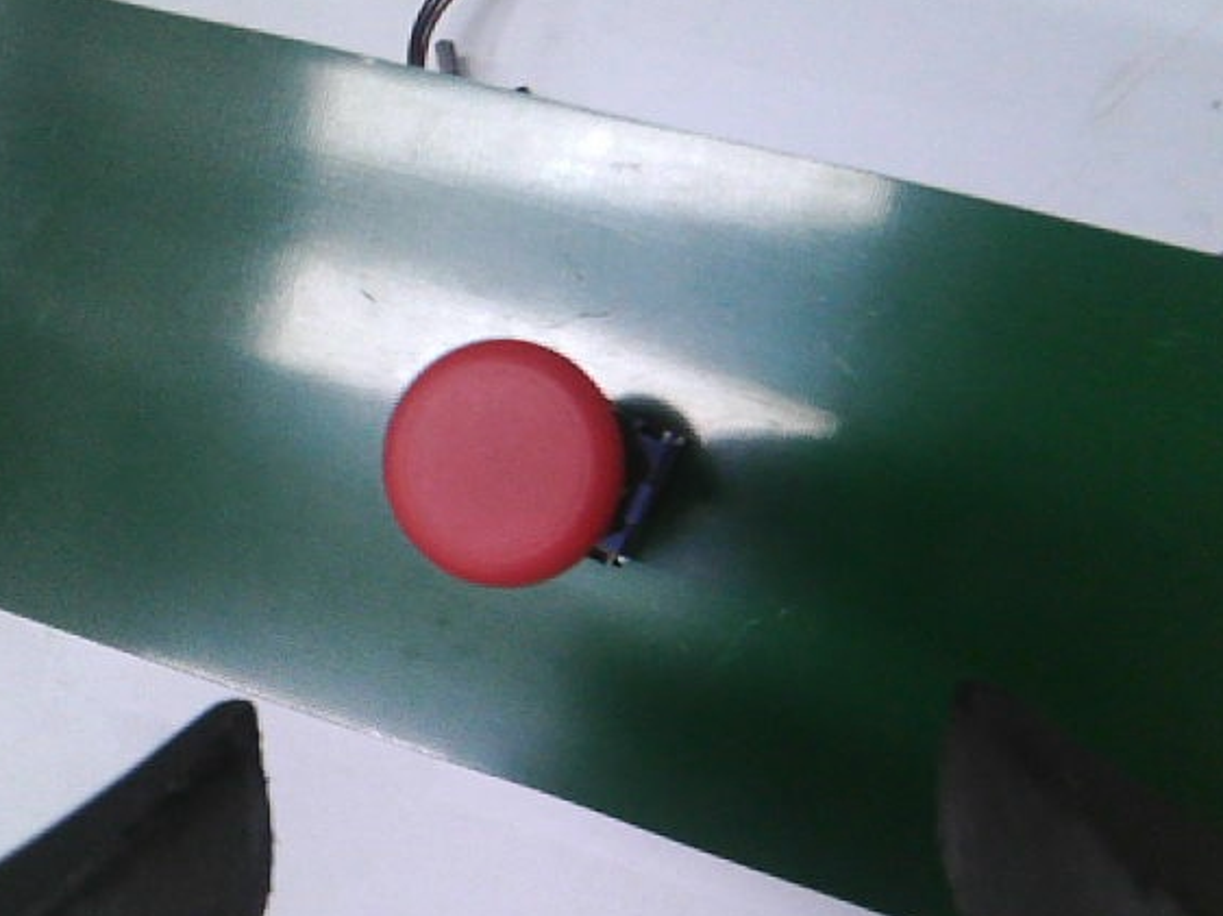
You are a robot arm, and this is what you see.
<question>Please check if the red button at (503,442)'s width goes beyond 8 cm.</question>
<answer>No.</answer>
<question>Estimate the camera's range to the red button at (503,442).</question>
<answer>6.0 in.</answer>
